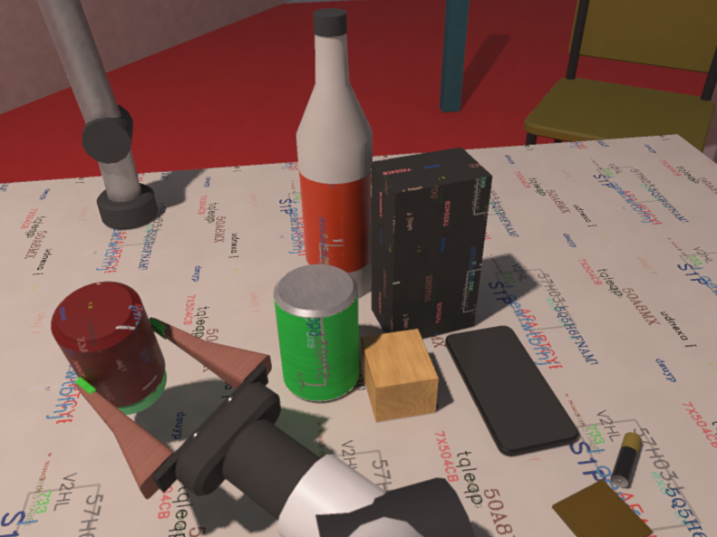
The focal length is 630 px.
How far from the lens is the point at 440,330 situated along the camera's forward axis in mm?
660

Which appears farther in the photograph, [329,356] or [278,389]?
[278,389]

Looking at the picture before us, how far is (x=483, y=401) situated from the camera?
57.8 centimetres

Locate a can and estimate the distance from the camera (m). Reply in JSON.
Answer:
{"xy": [318, 331], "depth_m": 0.536}

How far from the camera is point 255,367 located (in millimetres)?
474

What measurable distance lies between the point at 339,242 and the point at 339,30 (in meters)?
0.209

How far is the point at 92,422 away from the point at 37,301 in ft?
0.705

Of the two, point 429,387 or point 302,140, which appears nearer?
point 429,387

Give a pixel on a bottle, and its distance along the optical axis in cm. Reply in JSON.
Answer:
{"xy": [335, 159], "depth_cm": 60.6}

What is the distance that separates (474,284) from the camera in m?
0.638

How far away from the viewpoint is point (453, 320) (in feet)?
2.155

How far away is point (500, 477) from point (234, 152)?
2.272 meters

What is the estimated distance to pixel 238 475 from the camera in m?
0.418

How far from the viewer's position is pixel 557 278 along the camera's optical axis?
0.740 meters

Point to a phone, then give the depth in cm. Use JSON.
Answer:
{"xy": [510, 391], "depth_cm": 58.7}

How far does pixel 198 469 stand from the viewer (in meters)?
0.416

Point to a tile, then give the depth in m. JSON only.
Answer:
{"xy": [600, 514], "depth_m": 0.489}

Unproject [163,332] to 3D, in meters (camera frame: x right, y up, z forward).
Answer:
(-0.155, -0.051, 0.504)

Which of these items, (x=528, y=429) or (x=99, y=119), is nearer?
(x=528, y=429)

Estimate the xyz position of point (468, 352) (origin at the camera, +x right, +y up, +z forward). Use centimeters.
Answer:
(10.9, -8.4, 63.0)

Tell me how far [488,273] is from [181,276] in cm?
36.3
